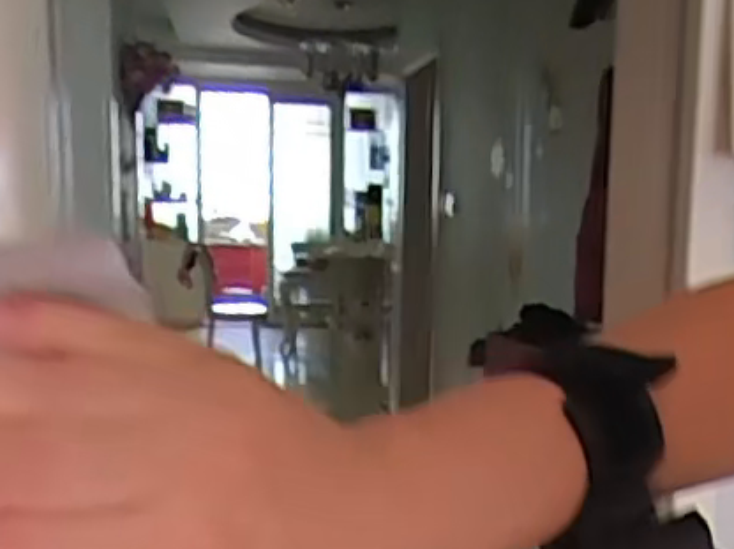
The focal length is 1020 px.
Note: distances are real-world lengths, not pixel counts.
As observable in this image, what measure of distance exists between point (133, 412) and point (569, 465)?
156 mm

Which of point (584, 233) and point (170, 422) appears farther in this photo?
point (584, 233)

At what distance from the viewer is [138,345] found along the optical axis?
266 millimetres

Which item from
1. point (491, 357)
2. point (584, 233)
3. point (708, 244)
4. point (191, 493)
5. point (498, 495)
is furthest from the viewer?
point (491, 357)

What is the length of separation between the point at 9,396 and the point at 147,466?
0.036 m

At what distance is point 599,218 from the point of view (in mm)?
1770

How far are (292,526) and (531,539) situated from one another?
0.105 m

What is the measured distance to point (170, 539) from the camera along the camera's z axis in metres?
0.248

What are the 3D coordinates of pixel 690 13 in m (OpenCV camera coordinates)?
(0.349, -0.281, 1.085)

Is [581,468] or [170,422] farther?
[581,468]

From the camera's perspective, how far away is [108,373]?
0.258m

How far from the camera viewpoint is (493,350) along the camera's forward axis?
2.200 metres

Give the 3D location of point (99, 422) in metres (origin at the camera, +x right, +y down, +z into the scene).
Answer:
(-0.064, 0.036, 0.251)

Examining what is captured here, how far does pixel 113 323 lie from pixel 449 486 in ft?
0.389

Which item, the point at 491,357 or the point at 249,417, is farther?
the point at 491,357

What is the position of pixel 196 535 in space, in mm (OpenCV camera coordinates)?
(-42, 64, 251)

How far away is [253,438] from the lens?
262 millimetres

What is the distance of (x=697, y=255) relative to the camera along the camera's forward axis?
1.138 m

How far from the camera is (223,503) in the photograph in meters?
0.252

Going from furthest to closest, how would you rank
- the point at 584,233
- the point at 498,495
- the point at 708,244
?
the point at 584,233 > the point at 708,244 > the point at 498,495

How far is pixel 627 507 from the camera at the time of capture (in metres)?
0.352

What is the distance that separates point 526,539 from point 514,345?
189.7 cm

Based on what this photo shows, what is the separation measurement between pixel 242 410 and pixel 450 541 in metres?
0.092
